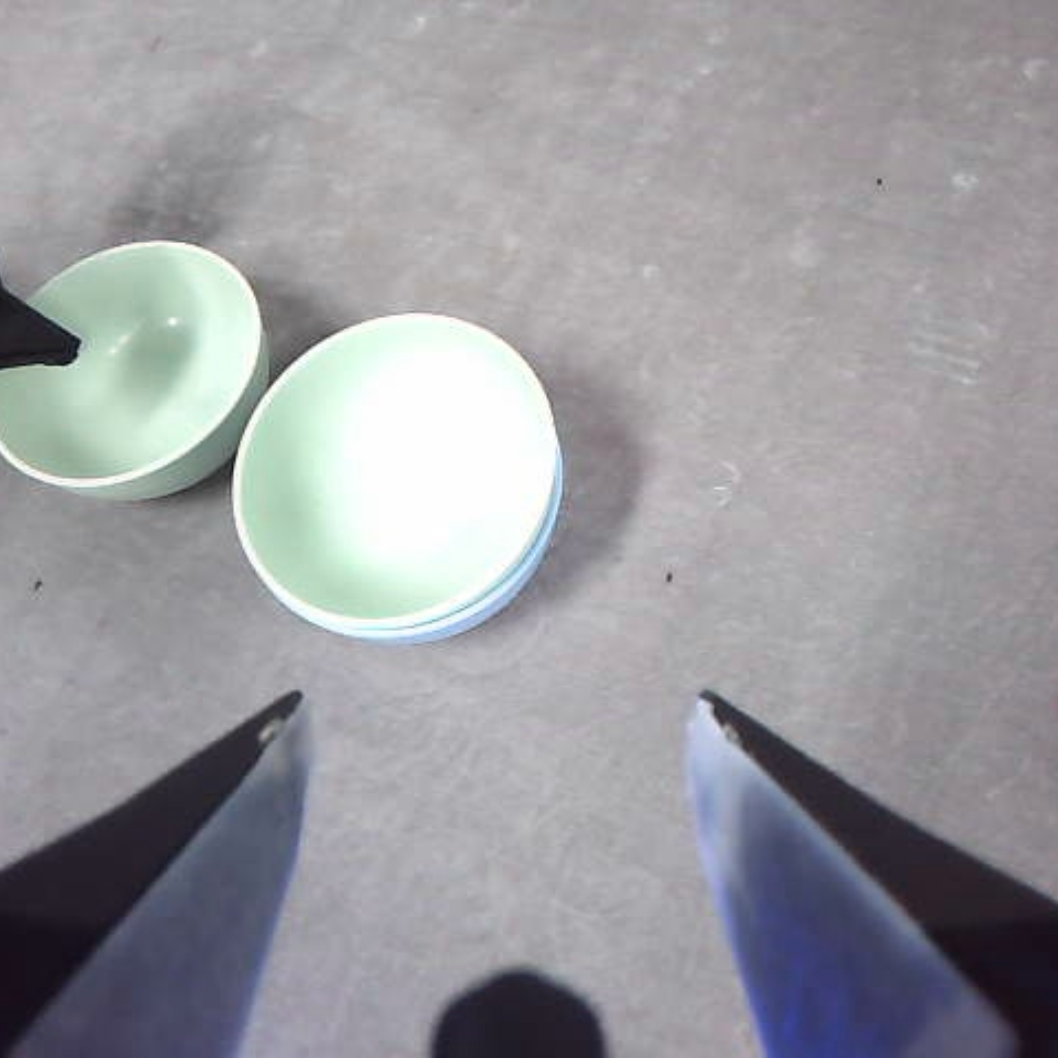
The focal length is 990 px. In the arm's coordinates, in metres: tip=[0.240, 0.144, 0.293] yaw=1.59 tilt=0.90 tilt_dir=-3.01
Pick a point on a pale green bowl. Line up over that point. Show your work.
Pale green bowl: at (400, 457)
Going straight down, the gripper lands at: (600, 984)
Gap right in the image ≈ -0.082 m
Gap up in the image ≈ 0.221 m
Image right, in the arm's axes = (cos(yaw), sin(yaw)) = (cos(1.59), sin(1.59)) = (-0.019, 1.000)
Image up, in the arm's axes = (-sin(yaw), cos(yaw)) = (-1.000, -0.019)
Move = gap right * image right + gap up * image up = -0.082 * (-0.019, 1.000) + 0.221 * (-1.000, -0.019) = (-0.219, -0.086) m
New position = tip + move = (0.240, 0.144) + (-0.219, -0.086) = (0.021, 0.058) m
Distance to move = sqrt((-0.219)^2 + (-0.086)^2) = 0.235 m
Lined up to begin with (within 0.02 m)? 0.235 >= 0.02, so no
